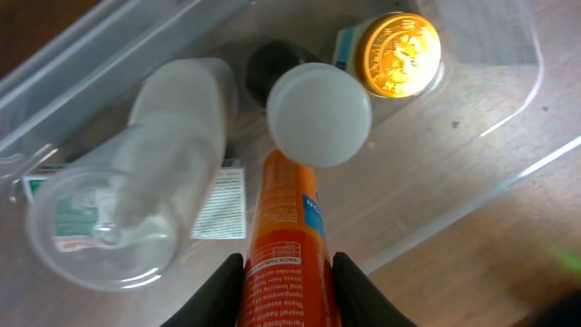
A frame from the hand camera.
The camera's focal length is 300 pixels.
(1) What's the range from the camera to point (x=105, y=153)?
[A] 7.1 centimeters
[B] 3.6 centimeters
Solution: [A]
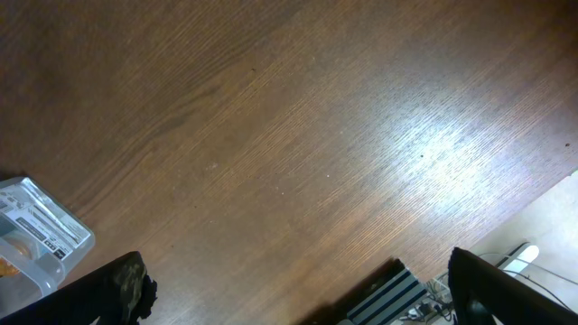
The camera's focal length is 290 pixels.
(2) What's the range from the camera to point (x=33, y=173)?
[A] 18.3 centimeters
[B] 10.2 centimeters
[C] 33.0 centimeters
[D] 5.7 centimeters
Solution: [C]
